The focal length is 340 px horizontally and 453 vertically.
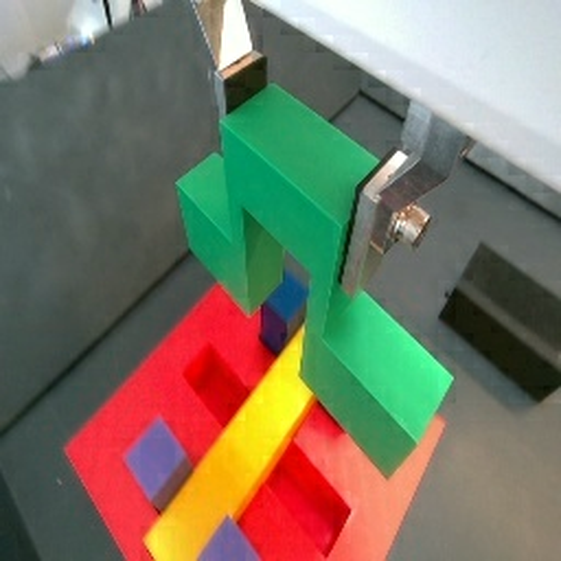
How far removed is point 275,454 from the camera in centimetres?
26.7

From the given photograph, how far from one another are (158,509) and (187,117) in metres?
0.34

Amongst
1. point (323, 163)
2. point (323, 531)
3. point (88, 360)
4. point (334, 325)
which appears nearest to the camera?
point (323, 163)

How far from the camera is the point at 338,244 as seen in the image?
12.6 cm

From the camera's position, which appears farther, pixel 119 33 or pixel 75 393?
pixel 119 33

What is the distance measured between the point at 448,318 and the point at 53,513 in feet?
1.42

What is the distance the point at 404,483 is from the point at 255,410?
5.06 inches

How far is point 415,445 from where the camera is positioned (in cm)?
15.0

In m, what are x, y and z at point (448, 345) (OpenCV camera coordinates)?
(0.201, 0.054, 0.394)

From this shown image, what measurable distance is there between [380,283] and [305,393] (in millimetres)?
199

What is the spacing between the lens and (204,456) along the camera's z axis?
0.28m

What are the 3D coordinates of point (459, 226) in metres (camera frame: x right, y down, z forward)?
(0.260, -0.059, 0.479)

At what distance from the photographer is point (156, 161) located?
41.4 cm

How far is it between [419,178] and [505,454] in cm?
33.9

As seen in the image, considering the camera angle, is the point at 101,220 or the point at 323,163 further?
the point at 101,220

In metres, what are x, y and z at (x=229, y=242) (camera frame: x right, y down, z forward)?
(-0.026, -0.018, 0.200)

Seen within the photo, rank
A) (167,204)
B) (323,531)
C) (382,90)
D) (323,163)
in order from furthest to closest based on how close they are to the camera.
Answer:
(382,90), (167,204), (323,531), (323,163)

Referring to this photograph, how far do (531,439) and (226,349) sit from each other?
12.47 inches

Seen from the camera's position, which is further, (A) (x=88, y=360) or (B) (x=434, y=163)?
(A) (x=88, y=360)

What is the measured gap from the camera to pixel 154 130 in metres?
0.41

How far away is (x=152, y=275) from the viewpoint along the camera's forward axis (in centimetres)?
41.6

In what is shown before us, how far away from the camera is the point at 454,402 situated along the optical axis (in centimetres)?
36.3

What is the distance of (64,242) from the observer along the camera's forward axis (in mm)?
363
